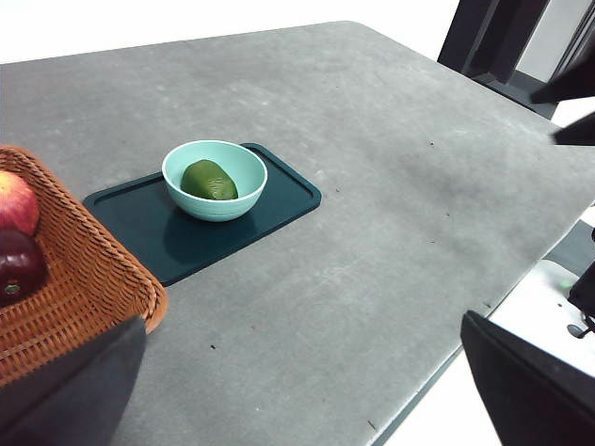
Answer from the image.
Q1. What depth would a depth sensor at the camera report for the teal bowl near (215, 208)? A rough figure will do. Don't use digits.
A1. nineteen inches

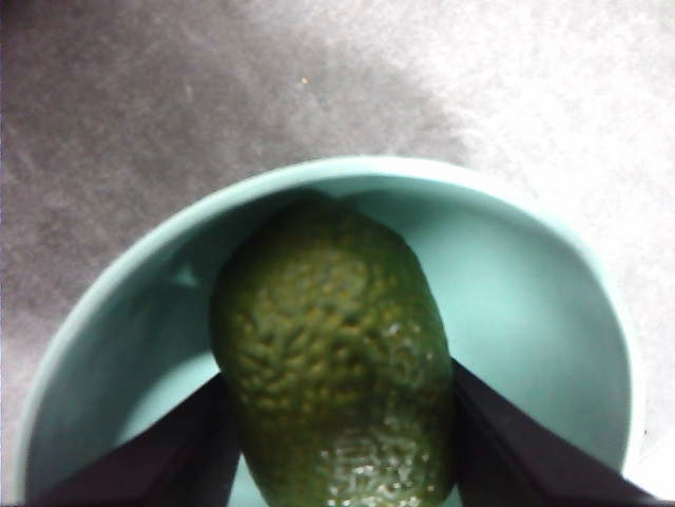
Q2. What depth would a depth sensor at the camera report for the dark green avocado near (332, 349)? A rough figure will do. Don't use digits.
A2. three inches

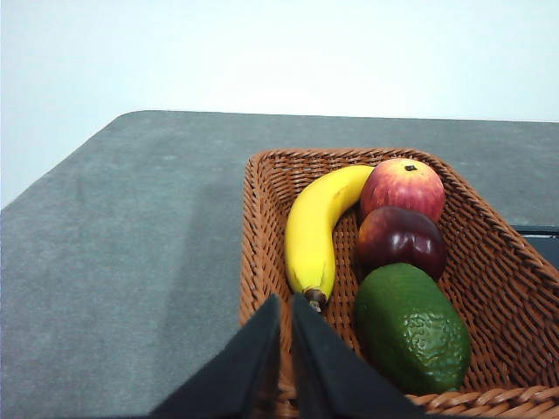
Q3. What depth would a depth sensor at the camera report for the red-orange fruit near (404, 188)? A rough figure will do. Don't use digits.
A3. thirteen inches

